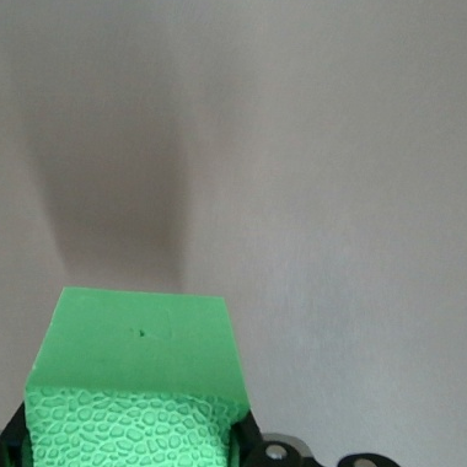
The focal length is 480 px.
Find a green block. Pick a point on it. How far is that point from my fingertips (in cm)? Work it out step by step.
Where the fingertips would meet: at (137, 425), depth ≈ 16.4 cm
Green block: at (134, 400), depth ≈ 12.4 cm
Forward = object depth − fingertip depth = 12.4 − 16.4 = -4.0 cm
Right of the fingertips ≈ 0.2 cm
Down from the fingertips ≈ -2.2 cm
Distance = √(forward² + right² + down²) = √((-4.0)² + 0.2² + (-2.2)²) = 4.6 cm
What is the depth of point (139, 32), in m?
0.22
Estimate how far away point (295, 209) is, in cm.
23.7
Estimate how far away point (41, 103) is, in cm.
23.3
